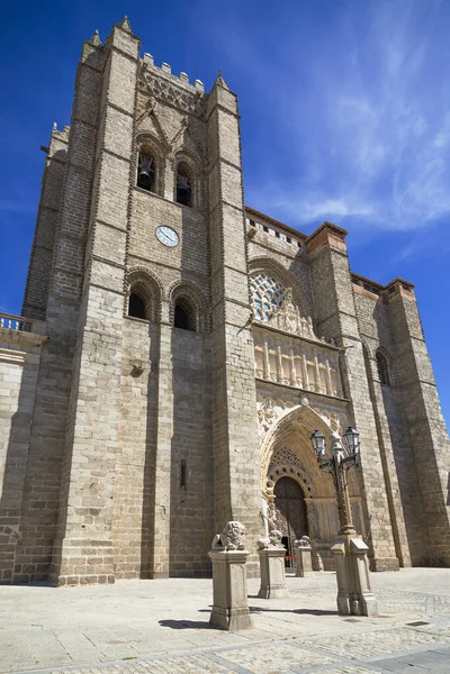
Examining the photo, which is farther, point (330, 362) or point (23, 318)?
point (330, 362)

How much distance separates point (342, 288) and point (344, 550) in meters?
13.5

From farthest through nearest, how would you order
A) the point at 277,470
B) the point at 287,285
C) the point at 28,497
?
the point at 287,285, the point at 277,470, the point at 28,497

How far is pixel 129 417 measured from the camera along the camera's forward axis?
38.4 feet

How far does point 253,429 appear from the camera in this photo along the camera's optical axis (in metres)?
12.6

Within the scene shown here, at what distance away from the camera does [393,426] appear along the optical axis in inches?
726

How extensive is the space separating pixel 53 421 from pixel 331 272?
480 inches

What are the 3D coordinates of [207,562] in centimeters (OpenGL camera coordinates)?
(-44, -565, -1146)

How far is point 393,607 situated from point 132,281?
406 inches

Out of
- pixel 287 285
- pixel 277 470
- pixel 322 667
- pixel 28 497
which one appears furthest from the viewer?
pixel 287 285

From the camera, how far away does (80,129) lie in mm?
14875

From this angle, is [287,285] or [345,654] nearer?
[345,654]

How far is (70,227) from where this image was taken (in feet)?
43.2

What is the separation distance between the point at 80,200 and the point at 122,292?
3791 mm

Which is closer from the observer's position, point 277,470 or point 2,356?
point 2,356

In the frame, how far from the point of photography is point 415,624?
506 centimetres

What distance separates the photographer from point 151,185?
1627 centimetres

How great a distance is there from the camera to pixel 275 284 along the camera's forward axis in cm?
1842

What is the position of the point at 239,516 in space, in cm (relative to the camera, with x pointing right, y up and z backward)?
(35, -441, -1125)

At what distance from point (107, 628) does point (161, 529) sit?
6.59 metres

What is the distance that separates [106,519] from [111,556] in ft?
2.40

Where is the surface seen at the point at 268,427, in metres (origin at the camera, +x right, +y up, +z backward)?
(1.29, -2.69, -13.59)

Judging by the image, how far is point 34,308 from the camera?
14172 millimetres
